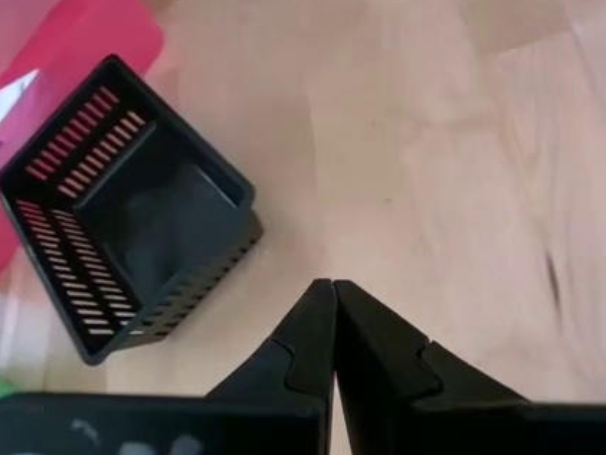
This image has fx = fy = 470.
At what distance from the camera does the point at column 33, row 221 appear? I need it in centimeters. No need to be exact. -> Its depth is about 27 cm.
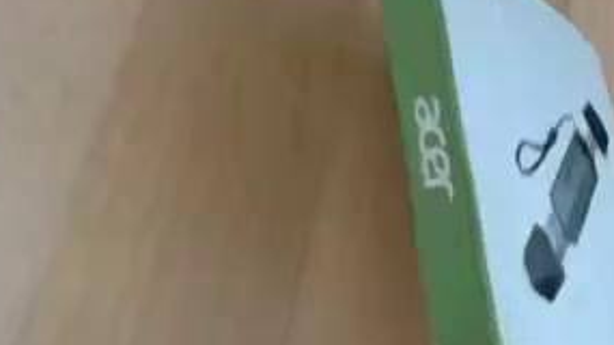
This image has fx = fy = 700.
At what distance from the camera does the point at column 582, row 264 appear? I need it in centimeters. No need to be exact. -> Its depth is about 13 cm.
